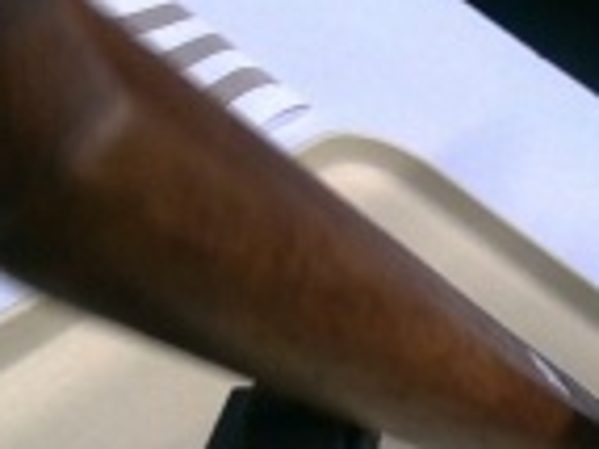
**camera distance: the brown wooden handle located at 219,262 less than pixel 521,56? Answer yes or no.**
yes

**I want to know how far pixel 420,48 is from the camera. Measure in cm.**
45.1 centimeters

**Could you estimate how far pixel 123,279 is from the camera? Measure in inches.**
2.1 inches

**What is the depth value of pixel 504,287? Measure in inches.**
12.6 inches

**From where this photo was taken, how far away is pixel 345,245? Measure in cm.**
6.4 centimeters

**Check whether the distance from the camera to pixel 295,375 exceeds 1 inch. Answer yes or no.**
yes

